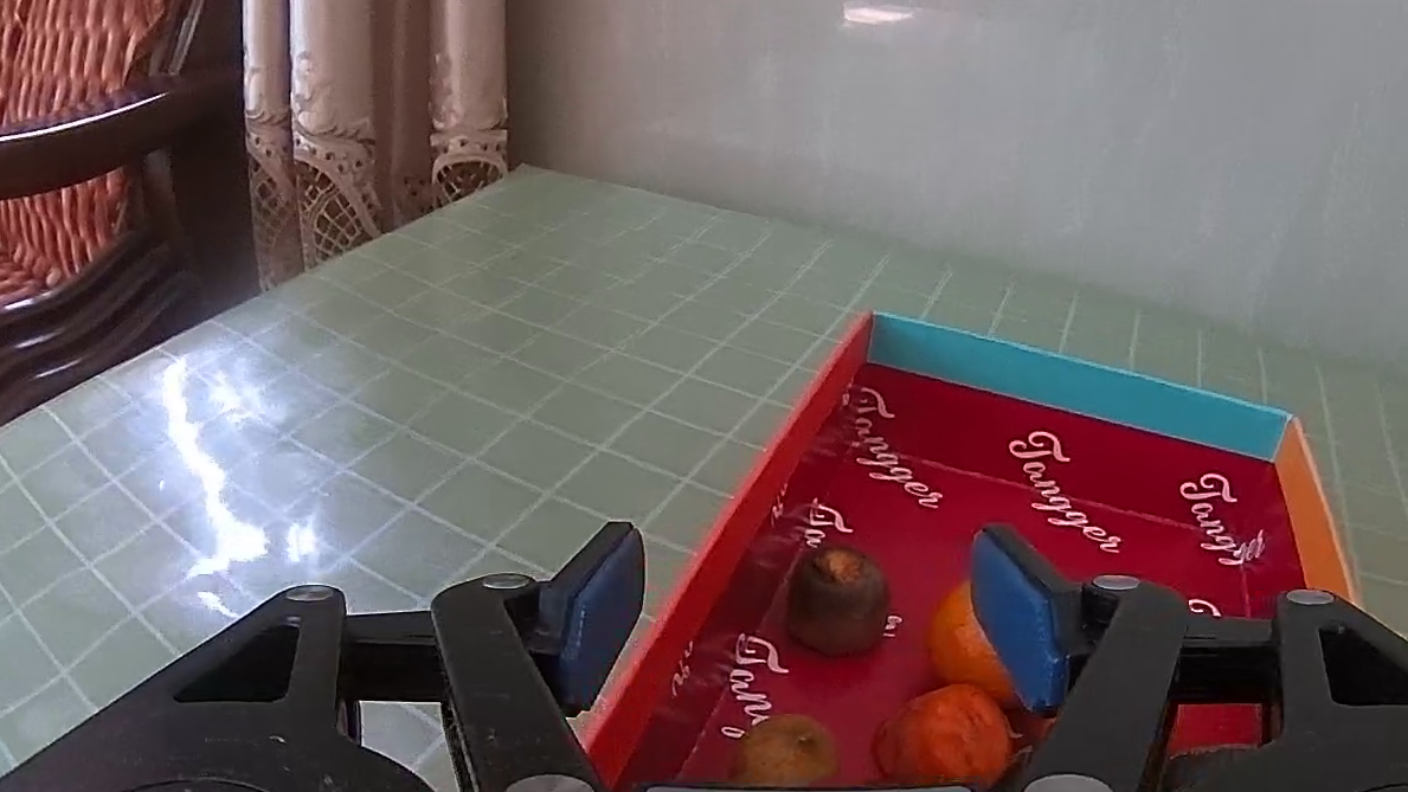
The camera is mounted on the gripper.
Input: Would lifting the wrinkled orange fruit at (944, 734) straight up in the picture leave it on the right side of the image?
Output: Yes.
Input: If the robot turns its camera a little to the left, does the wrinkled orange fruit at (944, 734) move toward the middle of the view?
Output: No.
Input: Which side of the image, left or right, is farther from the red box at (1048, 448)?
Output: Left.
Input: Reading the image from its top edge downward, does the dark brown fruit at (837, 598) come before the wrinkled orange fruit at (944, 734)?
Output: Yes.
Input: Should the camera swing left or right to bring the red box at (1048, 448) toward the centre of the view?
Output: Right.
